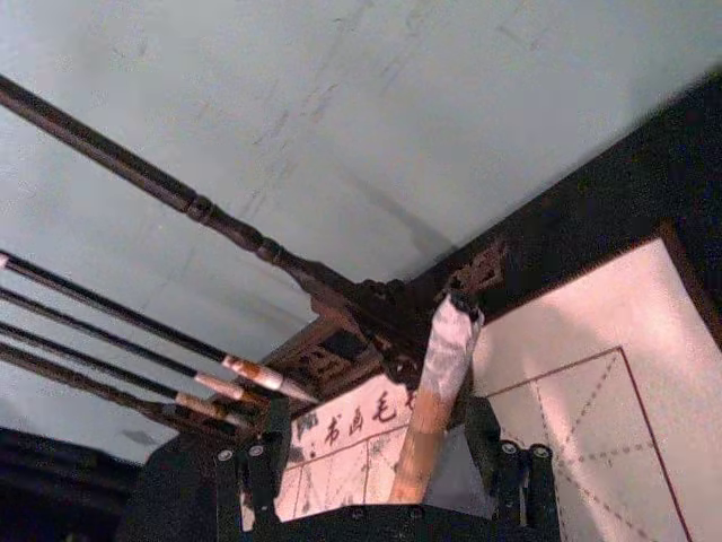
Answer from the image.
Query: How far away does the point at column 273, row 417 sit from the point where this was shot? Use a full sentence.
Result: As far as I can tell, the point at column 273, row 417 is 156 mm from the camera.
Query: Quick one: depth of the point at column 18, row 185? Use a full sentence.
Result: Along the camera's viewing axis, the point at column 18, row 185 is 385 mm out.
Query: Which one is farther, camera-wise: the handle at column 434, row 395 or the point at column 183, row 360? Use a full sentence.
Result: Seen from the camera, of the handle at column 434, row 395 and the point at column 183, row 360 the further one is the point at column 183, row 360.
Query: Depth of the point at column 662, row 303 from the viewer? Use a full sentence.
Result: The estimated depth of the point at column 662, row 303 from the camera is 220 mm.
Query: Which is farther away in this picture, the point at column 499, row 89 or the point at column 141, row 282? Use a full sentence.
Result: In terms of distance to the camera, between the point at column 499, row 89 and the point at column 141, row 282 the larger belongs to the point at column 141, row 282.
